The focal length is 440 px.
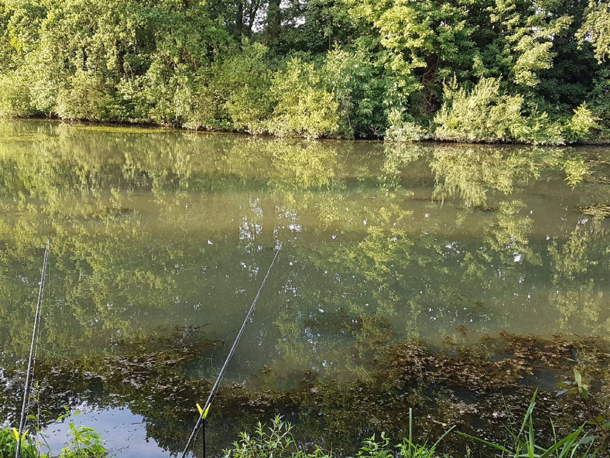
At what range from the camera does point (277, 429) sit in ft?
8.95

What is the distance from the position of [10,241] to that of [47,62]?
16.9m

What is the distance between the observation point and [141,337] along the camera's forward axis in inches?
147

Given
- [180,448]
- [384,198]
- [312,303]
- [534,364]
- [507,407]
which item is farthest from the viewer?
[384,198]

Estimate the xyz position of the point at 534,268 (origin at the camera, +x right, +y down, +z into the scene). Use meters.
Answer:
(2.94, 0.51, 5.62)

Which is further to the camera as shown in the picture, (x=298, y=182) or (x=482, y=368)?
(x=298, y=182)

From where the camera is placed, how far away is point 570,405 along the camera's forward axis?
304 centimetres

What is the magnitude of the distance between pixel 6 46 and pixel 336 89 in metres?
17.0

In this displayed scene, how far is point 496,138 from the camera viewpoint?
17.8m

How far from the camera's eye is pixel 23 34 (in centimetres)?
1964

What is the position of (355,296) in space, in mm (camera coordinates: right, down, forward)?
(539, 726, 4707)

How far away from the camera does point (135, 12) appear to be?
17.9 m

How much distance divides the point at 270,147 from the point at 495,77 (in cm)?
1133

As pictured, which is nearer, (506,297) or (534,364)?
(534,364)

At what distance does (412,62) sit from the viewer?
1842cm

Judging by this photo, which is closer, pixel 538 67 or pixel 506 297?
pixel 506 297

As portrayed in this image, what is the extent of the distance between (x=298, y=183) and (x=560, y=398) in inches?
283

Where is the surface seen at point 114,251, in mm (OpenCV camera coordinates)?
(-2392, 284, 5520)

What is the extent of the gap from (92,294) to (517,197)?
8.33 m

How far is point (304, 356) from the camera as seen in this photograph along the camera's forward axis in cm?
358

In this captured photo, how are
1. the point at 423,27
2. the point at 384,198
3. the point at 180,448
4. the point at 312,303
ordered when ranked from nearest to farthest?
the point at 180,448
the point at 312,303
the point at 384,198
the point at 423,27

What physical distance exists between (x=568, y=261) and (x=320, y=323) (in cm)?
387

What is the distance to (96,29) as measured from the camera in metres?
19.0
